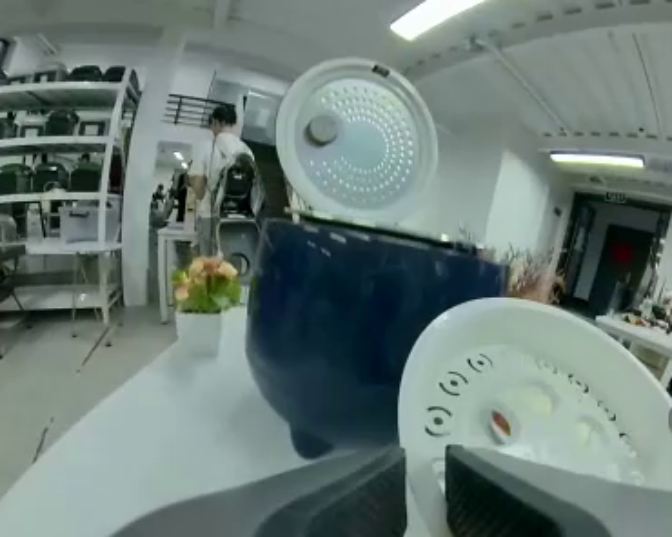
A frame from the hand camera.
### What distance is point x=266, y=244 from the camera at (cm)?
23.8 centimetres, roughly.

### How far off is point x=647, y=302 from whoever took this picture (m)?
Looks like 1.413 metres.

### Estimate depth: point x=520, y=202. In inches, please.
Looks like 128.4 inches.

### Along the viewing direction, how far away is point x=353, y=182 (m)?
0.434 metres.

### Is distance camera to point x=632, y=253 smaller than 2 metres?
No

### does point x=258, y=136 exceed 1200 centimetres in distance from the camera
No

